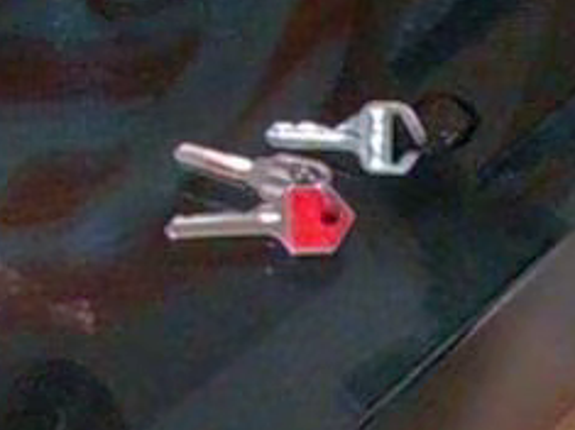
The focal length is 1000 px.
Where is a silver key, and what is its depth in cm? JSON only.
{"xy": [365, 138], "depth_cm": 28.0}
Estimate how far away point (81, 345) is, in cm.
25.0
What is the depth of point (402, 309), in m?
0.262
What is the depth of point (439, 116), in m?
0.288
